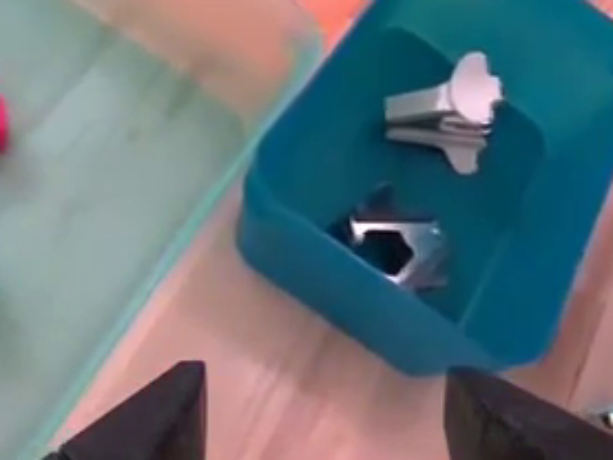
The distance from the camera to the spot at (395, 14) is 384 millimetres.
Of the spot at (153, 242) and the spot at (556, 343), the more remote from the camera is the spot at (556, 343).
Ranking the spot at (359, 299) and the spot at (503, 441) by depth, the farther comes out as the spot at (359, 299).
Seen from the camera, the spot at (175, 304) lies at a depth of 290 millimetres.
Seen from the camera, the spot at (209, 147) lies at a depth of 325 millimetres.
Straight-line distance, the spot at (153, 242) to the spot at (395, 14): 182 millimetres.
